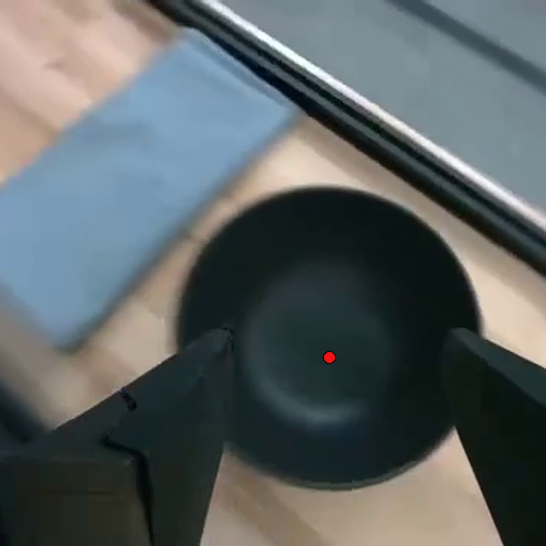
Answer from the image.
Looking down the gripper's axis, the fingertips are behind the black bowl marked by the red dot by 158 mm.
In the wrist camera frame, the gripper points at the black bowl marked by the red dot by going down.
